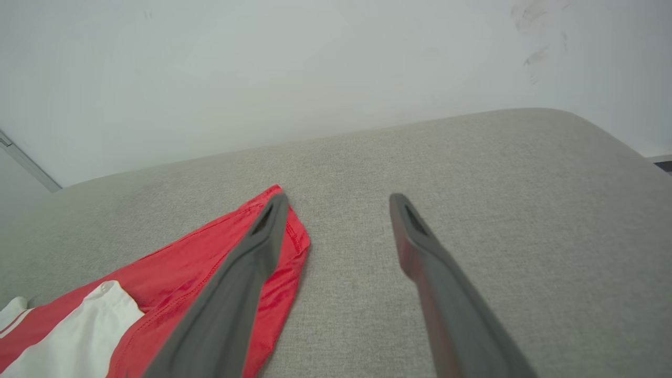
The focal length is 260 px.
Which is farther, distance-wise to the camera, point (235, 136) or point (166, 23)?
point (235, 136)

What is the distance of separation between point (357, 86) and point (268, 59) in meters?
0.200

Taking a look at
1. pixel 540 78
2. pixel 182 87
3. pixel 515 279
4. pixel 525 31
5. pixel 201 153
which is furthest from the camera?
pixel 201 153

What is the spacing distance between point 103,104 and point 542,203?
913mm

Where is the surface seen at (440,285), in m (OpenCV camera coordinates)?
(0.029, 0.027, 0.070)

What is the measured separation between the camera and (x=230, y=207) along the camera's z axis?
0.336 metres

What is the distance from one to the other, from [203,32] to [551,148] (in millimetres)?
638

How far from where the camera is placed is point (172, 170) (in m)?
0.481

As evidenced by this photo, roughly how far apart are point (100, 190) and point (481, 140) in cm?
67.8

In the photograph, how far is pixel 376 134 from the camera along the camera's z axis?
43.5 centimetres

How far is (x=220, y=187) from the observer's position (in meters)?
0.382

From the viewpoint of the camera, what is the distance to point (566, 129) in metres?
0.341

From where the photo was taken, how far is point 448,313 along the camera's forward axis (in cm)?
6.4

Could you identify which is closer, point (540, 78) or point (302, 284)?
point (302, 284)

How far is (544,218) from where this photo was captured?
9.29 inches

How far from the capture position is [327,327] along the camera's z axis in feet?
0.653

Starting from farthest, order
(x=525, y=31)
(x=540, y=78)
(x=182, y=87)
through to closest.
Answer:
(x=182, y=87), (x=540, y=78), (x=525, y=31)

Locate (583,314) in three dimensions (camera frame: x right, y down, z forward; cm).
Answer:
(17.9, 9.2, 17.3)

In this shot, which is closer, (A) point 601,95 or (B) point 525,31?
(B) point 525,31

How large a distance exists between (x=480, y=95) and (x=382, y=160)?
37.0cm

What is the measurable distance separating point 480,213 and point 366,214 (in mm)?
113

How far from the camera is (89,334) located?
0.714 feet

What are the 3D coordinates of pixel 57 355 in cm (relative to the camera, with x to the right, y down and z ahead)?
(-25.0, 15.4, 21.3)
